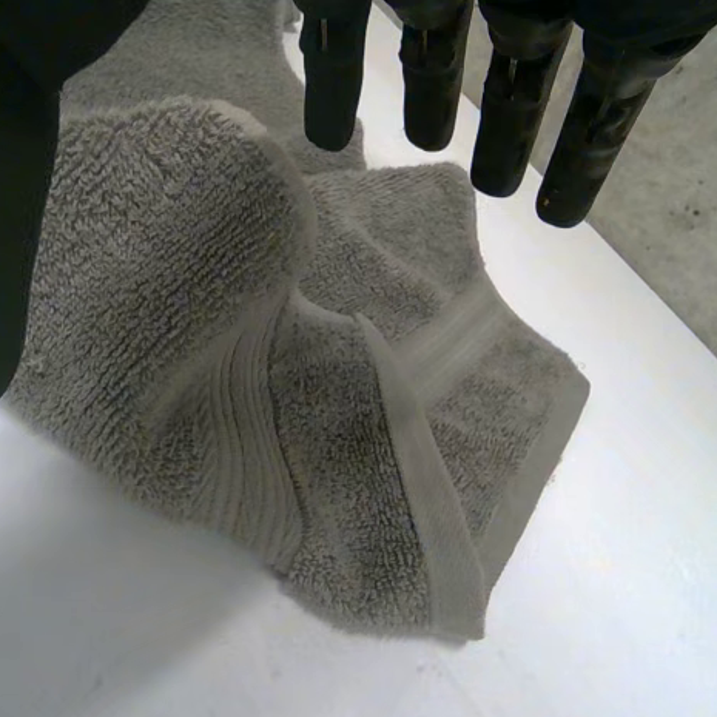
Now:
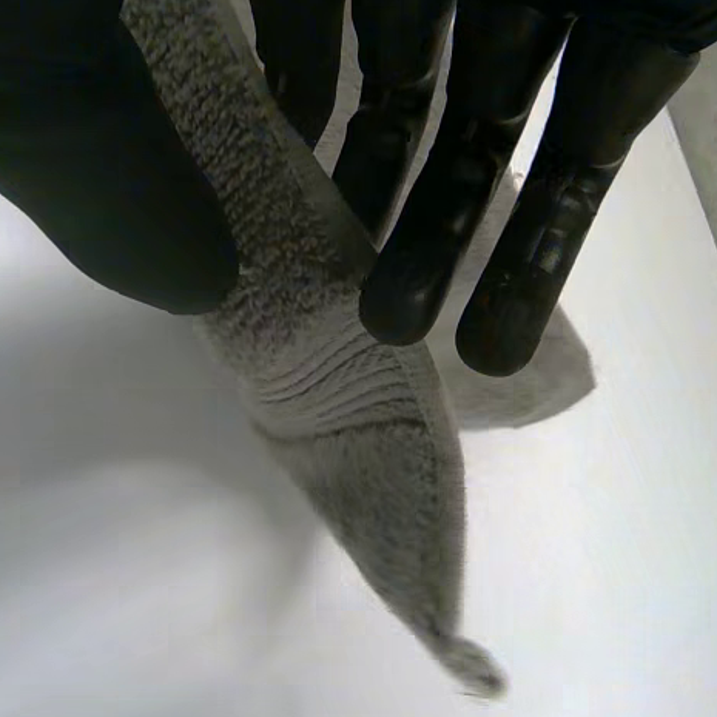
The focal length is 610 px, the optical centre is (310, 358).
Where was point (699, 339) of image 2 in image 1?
[695, 395]
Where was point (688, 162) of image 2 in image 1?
[593, 226]
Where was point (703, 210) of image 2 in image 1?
[629, 265]
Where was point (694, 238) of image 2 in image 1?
[636, 294]
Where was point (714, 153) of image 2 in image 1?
[614, 210]
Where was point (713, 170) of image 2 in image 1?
[620, 226]
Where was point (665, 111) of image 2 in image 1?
hidden
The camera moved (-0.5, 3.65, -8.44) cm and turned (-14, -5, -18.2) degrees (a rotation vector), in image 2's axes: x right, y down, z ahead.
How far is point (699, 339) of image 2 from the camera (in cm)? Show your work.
Match in image 1: (695, 395)
Lens distortion: small
With the camera's turn undone = (695, 395) rotated by (14, 5, 18.2) degrees = (760, 379)
Shift in x = 760 - 699 = 61 px
Pixels from centre = 760 - 310 = 450 px
Depth = (focal length · move right - pixels from centre · move ahead) / shift = (610 · (-0.5) - 450 · (-8.44)) / 61 = (-305 - (-3798)) / 61 = 3493 / 61 = 57.3 cm
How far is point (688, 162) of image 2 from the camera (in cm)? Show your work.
Match in image 1: (593, 226)
Lens distortion: small
With the camera's turn undone = (593, 226) rotated by (14, 5, 18.2) degrees = (739, 170)
Shift in x = 739 - 688 = 51 px
Pixels from centre = 739 - 310 = 429 px
Depth = (focal length · move right - pixels from centre · move ahead) / shift = (610 · (-0.5) - 429 · (-8.44)) / 51 = (-305 - (-3620.76)) / 51 = 3315.76 / 51 = 65.0 cm
